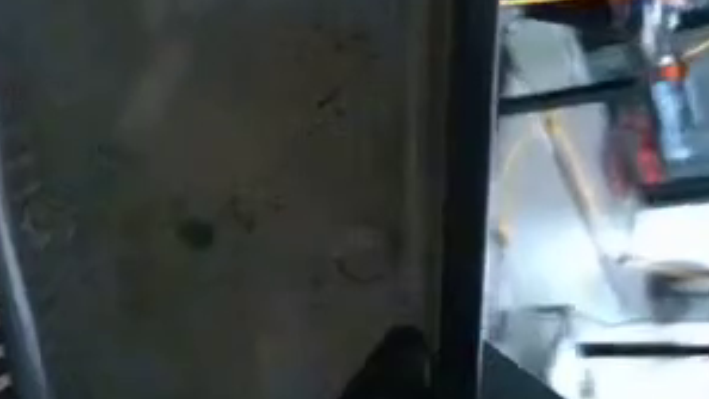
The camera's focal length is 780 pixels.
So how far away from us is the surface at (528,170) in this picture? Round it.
The camera is 398 cm from the surface at (528,170).
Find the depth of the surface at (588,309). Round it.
That's 462 cm.
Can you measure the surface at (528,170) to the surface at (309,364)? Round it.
roughly 390 cm
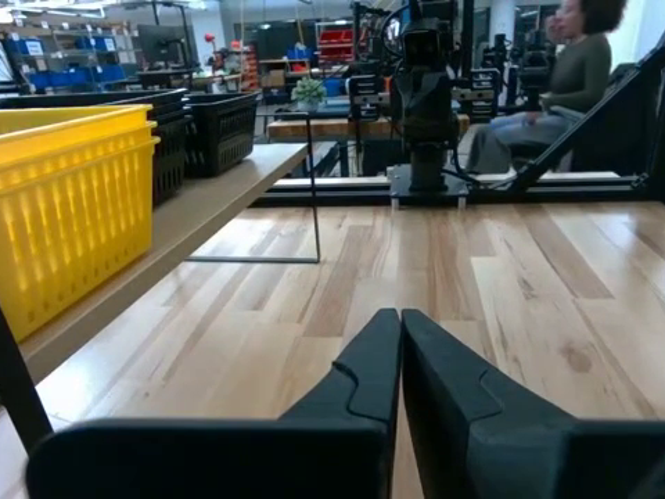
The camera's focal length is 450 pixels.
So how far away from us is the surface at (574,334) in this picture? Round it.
The camera is 39 cm from the surface at (574,334).
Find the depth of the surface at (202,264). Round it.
That's 60 cm.
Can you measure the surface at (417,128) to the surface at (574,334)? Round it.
roughly 41 cm
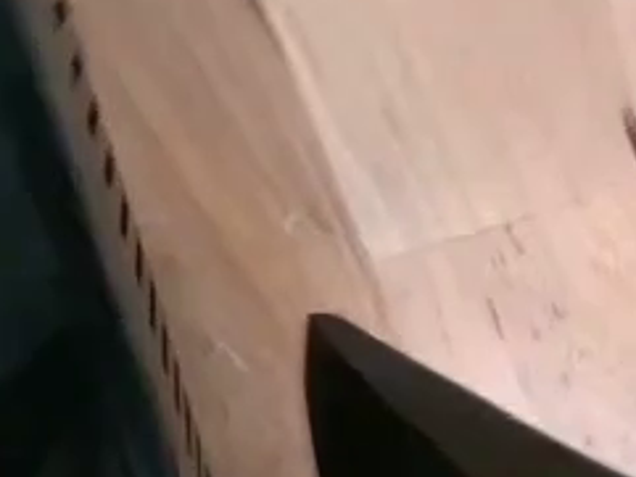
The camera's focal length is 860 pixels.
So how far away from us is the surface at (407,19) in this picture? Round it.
The camera is 11 cm from the surface at (407,19).
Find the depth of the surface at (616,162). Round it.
That's 12 cm.
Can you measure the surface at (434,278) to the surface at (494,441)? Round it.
roughly 5 cm
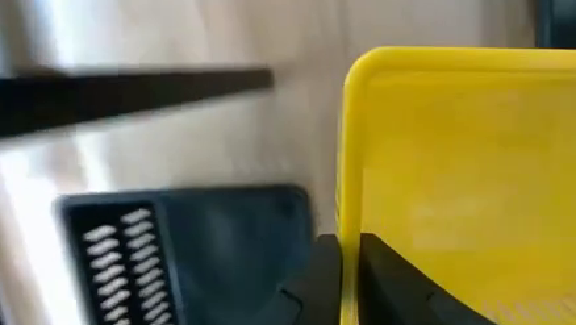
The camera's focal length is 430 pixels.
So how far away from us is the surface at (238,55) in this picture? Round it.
The camera is 21 cm from the surface at (238,55).
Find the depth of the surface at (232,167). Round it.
That's 22 cm.
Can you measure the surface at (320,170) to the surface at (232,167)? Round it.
roughly 5 cm
